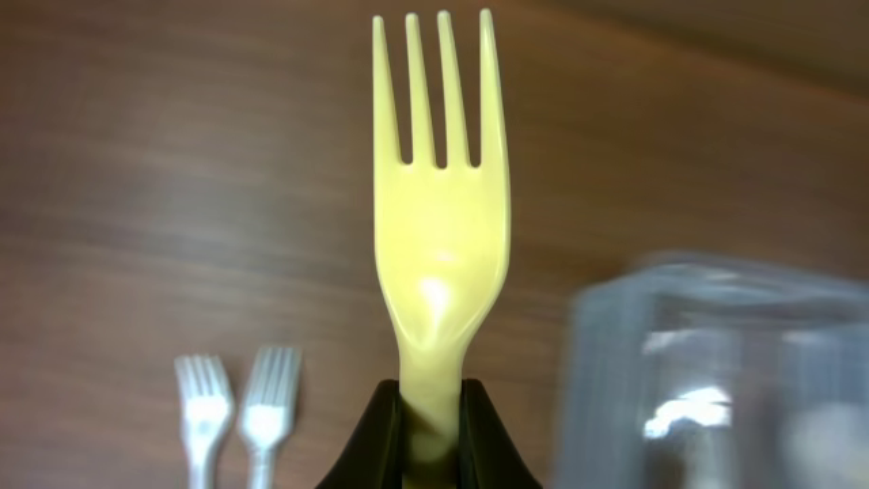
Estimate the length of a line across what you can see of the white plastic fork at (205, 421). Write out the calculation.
True size: about 3.1 cm
Edges: (181, 423), (230, 419)
Size in pixels = sqrt((230 - 181)^2 + (423 - 419)^2) = 49 px
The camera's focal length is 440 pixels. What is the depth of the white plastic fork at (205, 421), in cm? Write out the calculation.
Depth = focal length * true size / size in pixels = 440 * 3.1 / 49 = 27.8 cm
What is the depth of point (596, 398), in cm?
29.7
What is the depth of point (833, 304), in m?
0.318
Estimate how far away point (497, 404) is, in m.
0.292
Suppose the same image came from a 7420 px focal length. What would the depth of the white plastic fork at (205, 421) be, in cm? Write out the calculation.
Depth = focal length * true size / size in pixels = 7420 * 3.1 / 49 = 469.4 cm
